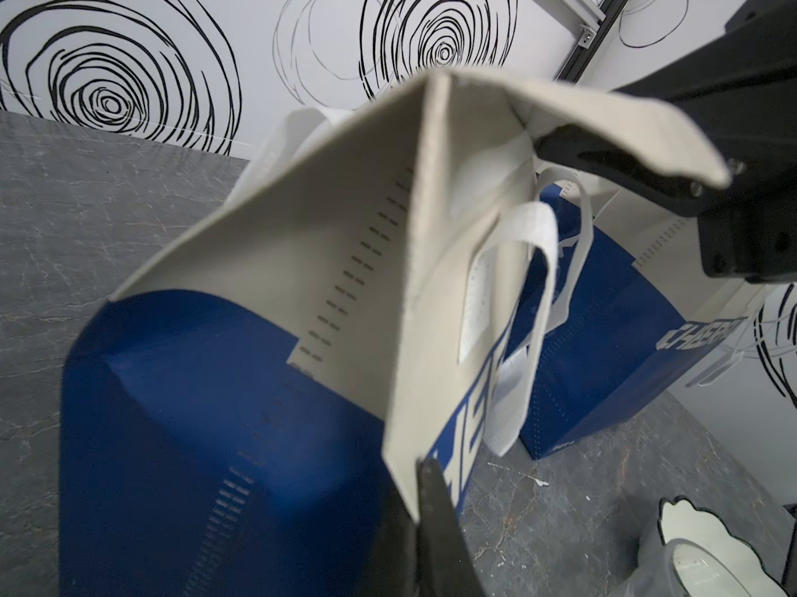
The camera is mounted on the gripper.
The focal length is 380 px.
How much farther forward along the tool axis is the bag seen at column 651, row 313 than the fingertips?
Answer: 7.7 in
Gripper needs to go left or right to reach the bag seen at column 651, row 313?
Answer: right
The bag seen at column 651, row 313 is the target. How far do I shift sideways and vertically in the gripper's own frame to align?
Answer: right 7.6 in, down 3.5 in
